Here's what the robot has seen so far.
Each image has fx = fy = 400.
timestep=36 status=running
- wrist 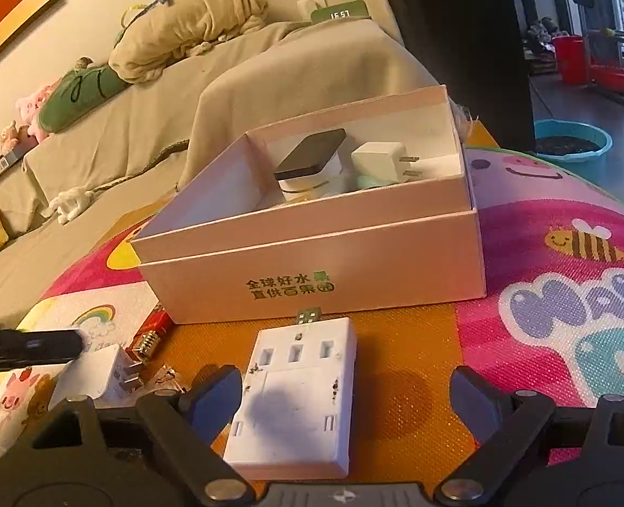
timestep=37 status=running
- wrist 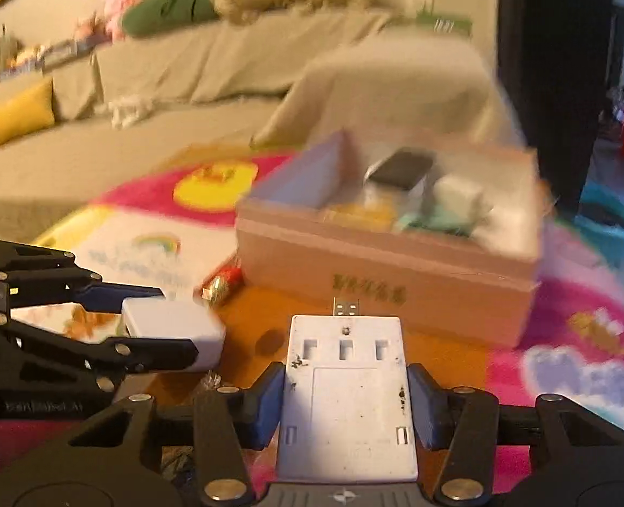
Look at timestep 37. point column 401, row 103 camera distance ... 0.480 metres
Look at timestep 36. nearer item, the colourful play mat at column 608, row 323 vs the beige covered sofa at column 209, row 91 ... the colourful play mat
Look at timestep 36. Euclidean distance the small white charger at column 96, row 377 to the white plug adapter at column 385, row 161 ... 0.254 metres
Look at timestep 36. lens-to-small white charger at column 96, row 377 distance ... 0.180 metres
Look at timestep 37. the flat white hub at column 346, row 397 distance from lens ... 0.116 metres
